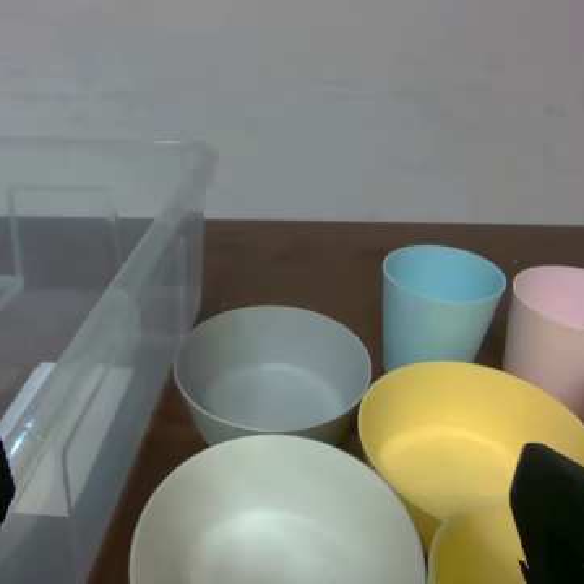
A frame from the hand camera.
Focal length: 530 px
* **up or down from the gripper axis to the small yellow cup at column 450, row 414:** down
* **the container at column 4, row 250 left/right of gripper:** left
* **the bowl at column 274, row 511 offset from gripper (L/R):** 1.0 cm to the right
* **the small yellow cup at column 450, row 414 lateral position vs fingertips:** 12.3 cm to the right
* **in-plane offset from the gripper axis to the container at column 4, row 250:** 22.7 cm to the left, 9.3 cm down
